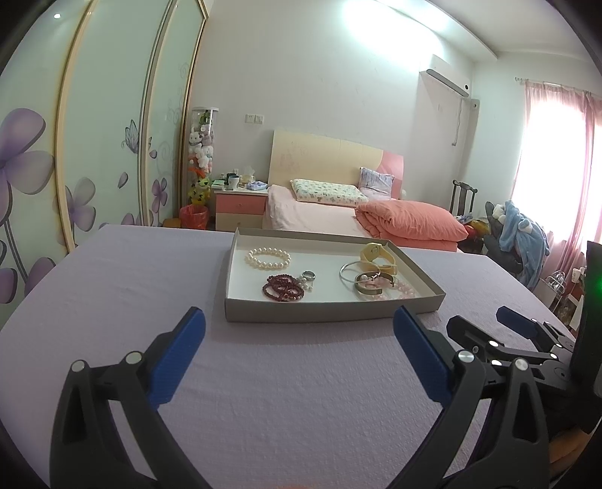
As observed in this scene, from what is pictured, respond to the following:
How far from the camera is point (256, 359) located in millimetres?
214

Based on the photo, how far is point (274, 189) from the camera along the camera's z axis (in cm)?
208.5

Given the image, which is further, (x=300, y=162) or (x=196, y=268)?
(x=300, y=162)

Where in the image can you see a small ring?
(309,275)

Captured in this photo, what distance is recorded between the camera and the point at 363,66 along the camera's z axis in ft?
6.11

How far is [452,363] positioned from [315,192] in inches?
74.92

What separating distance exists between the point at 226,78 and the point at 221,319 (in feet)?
7.57

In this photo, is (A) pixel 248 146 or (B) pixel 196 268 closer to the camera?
(B) pixel 196 268

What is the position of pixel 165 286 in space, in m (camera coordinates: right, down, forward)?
(-0.191, 0.058, 0.285)

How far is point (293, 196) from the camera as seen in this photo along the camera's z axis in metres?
1.99

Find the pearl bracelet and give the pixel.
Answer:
(268, 258)

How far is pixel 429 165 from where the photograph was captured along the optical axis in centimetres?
251.5

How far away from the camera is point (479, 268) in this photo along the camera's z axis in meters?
0.53

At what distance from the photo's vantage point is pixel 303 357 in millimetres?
226

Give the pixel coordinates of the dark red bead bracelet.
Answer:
(282,288)

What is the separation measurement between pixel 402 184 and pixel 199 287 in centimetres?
276.5

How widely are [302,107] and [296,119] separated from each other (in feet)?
0.44

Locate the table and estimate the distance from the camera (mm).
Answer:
[112,301], 228 mm

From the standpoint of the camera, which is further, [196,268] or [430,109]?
[430,109]

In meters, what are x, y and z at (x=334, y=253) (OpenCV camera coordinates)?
(0.069, 0.015, 0.459)

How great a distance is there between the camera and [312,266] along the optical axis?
0.40m
